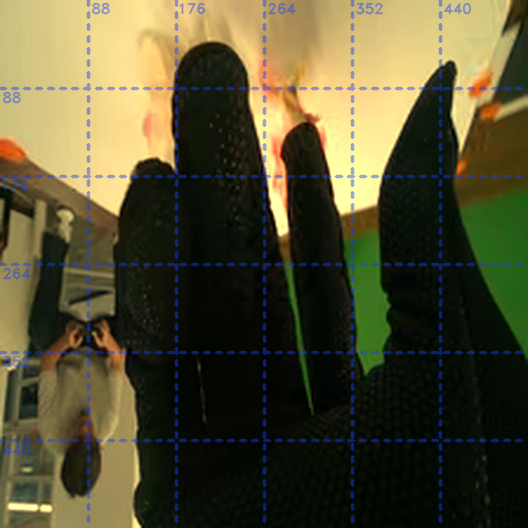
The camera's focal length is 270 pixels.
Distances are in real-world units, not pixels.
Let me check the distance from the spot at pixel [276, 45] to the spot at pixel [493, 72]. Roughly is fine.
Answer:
0.14m
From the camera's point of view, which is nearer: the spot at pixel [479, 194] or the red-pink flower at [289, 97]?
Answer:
the red-pink flower at [289, 97]
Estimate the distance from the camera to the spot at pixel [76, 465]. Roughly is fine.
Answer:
1.56m
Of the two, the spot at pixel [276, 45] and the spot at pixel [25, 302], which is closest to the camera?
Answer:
the spot at pixel [276, 45]
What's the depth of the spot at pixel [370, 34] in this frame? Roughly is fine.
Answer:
0.14m
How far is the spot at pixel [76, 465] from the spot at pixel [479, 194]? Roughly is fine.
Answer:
2.00m
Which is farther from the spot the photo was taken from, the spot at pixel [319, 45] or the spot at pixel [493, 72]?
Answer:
the spot at pixel [493, 72]
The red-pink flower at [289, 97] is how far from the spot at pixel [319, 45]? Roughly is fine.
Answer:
0.03m
